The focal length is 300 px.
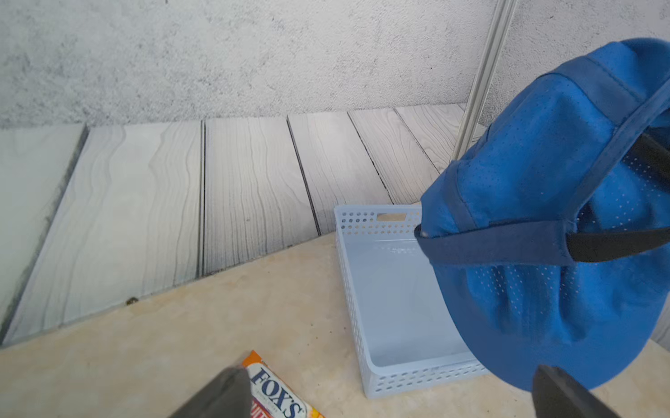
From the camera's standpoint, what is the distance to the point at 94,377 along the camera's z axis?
406 mm

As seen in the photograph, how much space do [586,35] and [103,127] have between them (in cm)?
79.9

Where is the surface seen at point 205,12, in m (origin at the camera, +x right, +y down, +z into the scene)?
(-0.152, -0.223, 0.393)

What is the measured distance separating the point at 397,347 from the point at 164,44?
0.480m

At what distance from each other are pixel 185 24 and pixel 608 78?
42.7cm

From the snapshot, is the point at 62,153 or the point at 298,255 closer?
the point at 62,153

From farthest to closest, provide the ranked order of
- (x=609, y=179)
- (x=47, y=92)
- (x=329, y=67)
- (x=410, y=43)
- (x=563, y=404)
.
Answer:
(x=410, y=43)
(x=329, y=67)
(x=47, y=92)
(x=609, y=179)
(x=563, y=404)

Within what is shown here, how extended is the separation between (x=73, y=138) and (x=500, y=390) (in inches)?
24.24

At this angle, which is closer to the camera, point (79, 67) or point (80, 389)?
point (79, 67)

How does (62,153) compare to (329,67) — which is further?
(329,67)

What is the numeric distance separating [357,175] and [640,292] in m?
0.542

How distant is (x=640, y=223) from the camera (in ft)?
0.415

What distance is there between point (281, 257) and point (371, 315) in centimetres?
19.4

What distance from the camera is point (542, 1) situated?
0.567m

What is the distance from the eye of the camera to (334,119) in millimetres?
564

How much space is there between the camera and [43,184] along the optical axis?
1.260 feet

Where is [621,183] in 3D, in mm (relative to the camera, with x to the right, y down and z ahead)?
(143, -12, 130)

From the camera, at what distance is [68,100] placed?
0.364m

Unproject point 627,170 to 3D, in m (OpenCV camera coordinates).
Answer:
(0.149, -0.018, 0.131)

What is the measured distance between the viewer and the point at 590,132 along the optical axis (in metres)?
0.124

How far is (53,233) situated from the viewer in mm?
408

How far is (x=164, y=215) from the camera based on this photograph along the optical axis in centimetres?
48.0

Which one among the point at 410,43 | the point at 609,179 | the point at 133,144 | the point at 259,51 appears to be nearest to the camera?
the point at 609,179
